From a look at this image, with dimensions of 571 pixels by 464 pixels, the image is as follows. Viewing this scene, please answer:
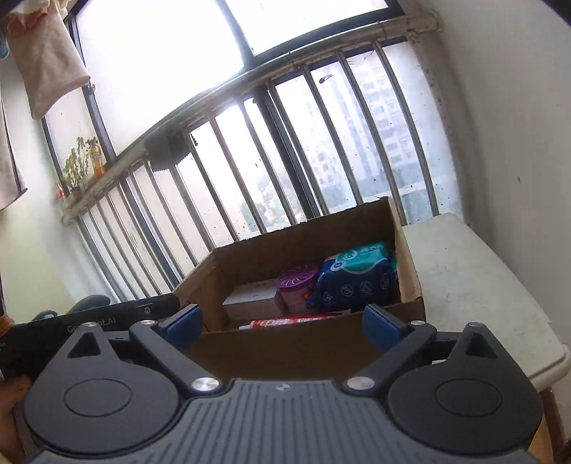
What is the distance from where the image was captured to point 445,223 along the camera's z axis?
42.4 cm

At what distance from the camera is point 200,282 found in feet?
1.23

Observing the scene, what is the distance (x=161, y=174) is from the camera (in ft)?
3.19

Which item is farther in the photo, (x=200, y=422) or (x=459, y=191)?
(x=459, y=191)

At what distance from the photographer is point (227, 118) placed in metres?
0.85

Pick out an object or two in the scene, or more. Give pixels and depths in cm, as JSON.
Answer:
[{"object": "pale table", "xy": [474, 281], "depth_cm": 27.2}]

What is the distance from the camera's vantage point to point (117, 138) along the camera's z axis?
1.05 metres

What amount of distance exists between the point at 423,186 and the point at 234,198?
67.4cm

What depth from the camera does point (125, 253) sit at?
49.03 inches

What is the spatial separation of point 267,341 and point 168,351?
142 millimetres

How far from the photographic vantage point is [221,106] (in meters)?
0.81

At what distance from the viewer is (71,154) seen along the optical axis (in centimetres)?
109.5

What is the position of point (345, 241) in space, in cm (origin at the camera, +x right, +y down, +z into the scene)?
(9.0, -0.6, 38.6)

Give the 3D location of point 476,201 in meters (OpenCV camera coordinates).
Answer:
(0.651, -0.146, 0.721)

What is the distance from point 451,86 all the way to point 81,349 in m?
0.94

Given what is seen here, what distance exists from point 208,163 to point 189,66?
428 mm

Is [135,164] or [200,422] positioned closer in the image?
[200,422]

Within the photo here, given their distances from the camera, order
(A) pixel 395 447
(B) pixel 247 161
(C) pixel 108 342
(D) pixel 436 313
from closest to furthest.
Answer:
(A) pixel 395 447
(C) pixel 108 342
(D) pixel 436 313
(B) pixel 247 161
